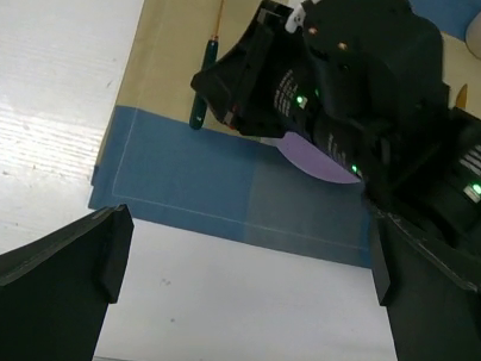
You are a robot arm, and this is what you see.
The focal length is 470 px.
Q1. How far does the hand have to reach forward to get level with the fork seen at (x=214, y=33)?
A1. About 0.355 m.

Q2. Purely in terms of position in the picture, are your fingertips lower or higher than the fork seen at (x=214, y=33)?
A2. In the picture, the fingertips appear lower than the fork seen at (x=214, y=33).

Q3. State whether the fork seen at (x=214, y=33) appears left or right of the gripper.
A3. Pretty sure it's left.

